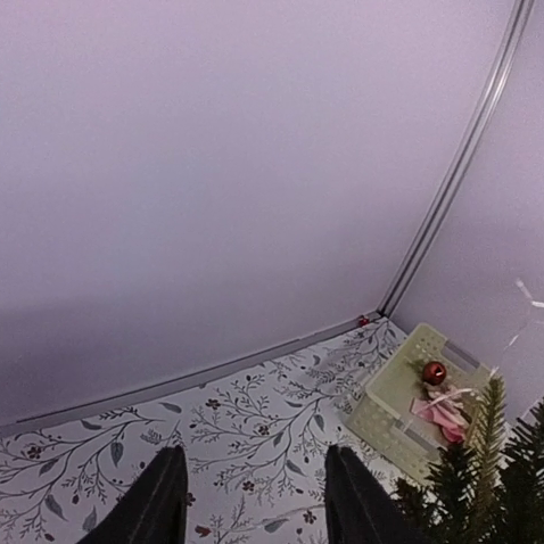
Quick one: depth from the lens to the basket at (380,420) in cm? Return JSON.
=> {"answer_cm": 47.9}
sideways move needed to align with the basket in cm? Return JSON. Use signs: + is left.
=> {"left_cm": -16.8}
